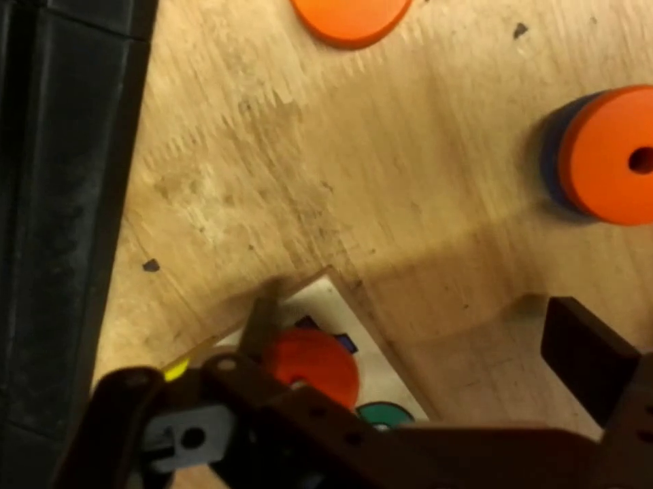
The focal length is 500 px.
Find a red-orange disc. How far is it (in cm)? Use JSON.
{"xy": [639, 140], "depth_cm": 12.8}
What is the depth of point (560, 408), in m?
0.174
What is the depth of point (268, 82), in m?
0.157
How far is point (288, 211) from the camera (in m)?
0.168
